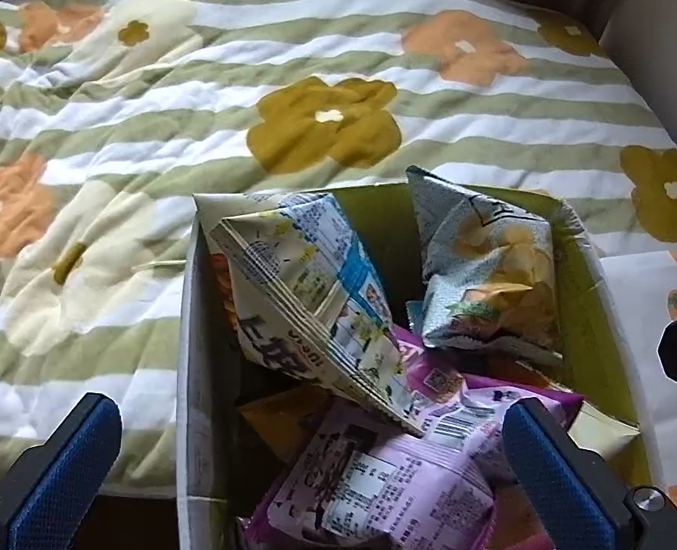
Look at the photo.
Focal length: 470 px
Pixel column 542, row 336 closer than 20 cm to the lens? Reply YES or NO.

NO

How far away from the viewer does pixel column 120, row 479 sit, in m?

0.531

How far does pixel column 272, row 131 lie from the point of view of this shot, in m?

0.872

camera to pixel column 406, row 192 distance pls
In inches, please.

13.5

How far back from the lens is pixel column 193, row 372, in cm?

25.7

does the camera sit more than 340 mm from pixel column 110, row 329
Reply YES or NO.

YES

